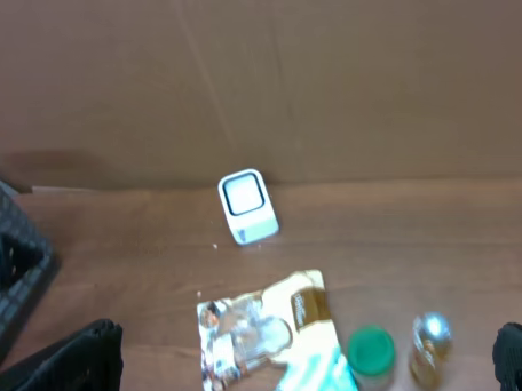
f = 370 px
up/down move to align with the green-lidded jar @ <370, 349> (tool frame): 12 inches down.
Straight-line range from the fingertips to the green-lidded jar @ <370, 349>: 17 inches.
